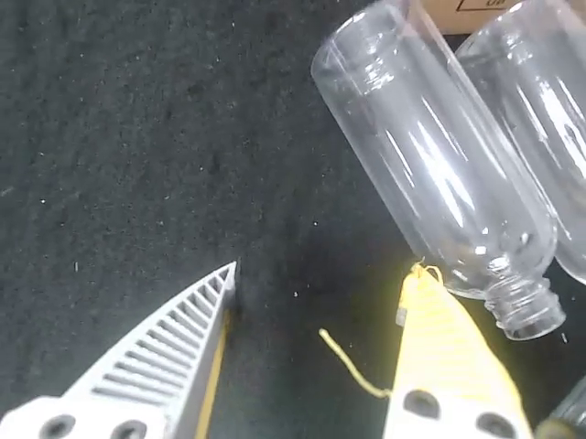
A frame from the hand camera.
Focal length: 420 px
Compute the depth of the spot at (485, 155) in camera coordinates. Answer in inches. 5.1 in
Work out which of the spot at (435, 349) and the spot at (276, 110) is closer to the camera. the spot at (435, 349)
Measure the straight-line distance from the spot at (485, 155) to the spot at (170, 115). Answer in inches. 4.9 in
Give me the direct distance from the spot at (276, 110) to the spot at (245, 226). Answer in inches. 2.0 in
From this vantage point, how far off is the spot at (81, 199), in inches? 7.0 in
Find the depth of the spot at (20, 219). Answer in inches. 7.0 in
